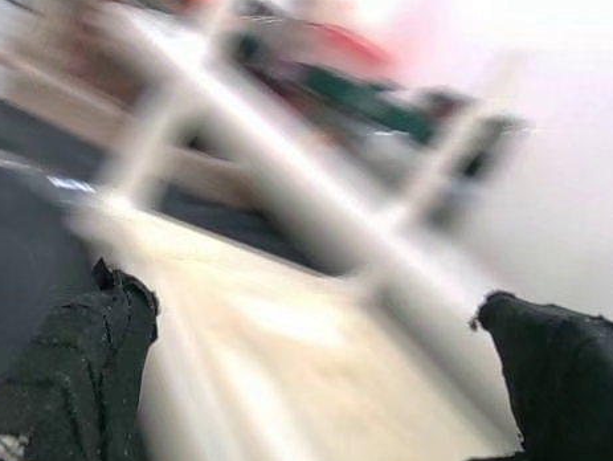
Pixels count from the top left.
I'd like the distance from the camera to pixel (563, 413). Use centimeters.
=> 7.9 cm
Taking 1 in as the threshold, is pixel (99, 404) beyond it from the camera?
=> yes
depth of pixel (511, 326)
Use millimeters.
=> 95 mm
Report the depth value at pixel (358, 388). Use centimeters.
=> 48.5 cm
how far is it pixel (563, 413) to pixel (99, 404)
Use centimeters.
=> 6.6 cm
